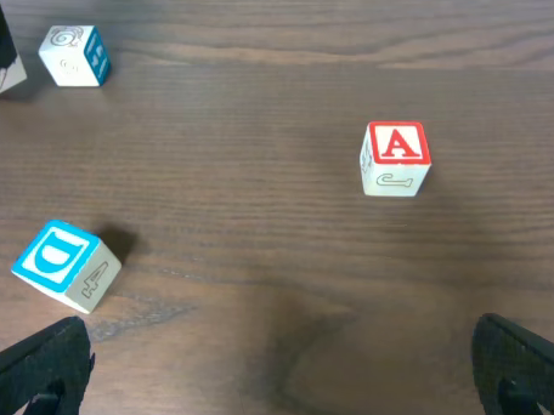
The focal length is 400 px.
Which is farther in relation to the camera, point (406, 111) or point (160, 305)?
point (406, 111)

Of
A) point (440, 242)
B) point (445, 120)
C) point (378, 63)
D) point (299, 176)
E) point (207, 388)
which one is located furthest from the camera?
point (378, 63)

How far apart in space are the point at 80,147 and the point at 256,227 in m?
0.127

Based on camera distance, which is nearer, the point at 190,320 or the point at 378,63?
the point at 190,320

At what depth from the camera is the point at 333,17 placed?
1.027ft

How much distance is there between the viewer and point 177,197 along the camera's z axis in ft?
0.745

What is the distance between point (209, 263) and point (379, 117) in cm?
14.5

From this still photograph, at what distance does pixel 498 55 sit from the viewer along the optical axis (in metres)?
0.287

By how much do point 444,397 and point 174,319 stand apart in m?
0.127

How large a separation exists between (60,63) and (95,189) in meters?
0.097

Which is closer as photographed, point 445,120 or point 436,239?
point 436,239

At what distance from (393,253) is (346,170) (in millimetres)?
57

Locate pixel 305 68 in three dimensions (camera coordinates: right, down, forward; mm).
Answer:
(20, -100, 282)

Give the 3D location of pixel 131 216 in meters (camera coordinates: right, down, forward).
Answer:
(-0.082, 0.005, 0.221)

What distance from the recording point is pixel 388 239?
212mm

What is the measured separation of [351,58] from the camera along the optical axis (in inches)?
11.28

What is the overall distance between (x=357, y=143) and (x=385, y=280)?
90 mm

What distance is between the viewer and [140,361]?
181mm

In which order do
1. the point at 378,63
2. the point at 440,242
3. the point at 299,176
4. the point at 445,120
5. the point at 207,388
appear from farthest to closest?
the point at 378,63
the point at 445,120
the point at 299,176
the point at 440,242
the point at 207,388

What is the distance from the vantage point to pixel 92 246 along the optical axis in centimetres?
17.8

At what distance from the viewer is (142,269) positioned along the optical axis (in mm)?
204

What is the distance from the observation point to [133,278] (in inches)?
7.95

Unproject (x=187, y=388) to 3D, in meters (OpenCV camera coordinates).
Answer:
(-0.040, 0.081, 0.175)
